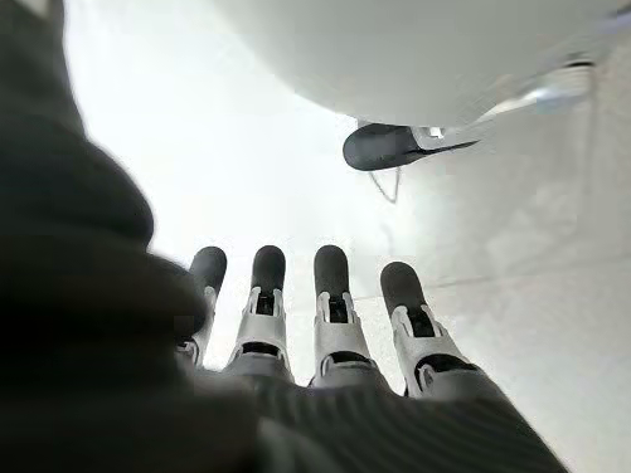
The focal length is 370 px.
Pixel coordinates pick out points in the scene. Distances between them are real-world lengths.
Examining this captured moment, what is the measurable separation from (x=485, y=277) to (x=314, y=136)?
32.6 centimetres

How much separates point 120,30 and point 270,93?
0.699ft

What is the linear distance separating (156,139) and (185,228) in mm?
156

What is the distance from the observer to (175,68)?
1.676ft

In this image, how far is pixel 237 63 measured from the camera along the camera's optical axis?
0.53m

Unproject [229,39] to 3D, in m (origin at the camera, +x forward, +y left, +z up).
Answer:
(0.510, 0.117, 0.267)

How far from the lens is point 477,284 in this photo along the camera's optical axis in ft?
1.90

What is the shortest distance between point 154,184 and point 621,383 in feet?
2.51

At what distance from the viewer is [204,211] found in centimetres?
61.9

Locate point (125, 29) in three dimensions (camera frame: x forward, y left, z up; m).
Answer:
(0.474, 0.250, 0.273)

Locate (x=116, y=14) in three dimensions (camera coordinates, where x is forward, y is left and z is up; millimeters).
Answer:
(463, 255, 286)

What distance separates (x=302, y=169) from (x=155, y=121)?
0.772ft

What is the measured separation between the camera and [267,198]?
0.62 meters

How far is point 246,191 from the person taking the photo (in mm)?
612

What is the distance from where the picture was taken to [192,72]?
0.52 metres

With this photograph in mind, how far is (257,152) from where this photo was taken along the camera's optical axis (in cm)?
58.5

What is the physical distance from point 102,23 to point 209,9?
0.459 ft

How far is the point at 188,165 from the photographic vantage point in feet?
1.90
